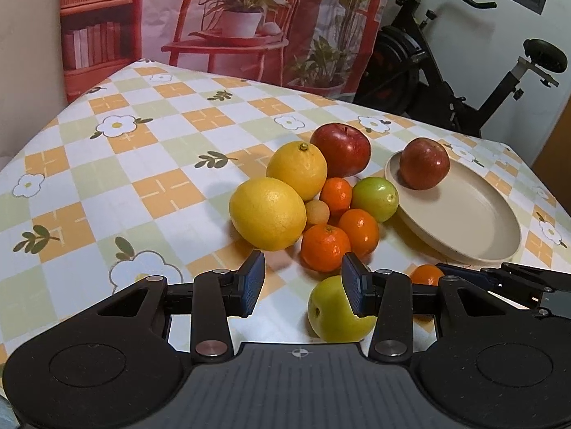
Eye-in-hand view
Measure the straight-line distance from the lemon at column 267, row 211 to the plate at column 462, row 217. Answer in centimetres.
25.6

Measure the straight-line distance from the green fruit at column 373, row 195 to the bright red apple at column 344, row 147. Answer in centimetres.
6.3

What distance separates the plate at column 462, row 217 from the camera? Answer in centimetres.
34.0

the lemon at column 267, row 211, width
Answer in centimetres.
6.0

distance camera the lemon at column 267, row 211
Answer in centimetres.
21.7

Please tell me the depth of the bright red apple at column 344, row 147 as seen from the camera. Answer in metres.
0.307

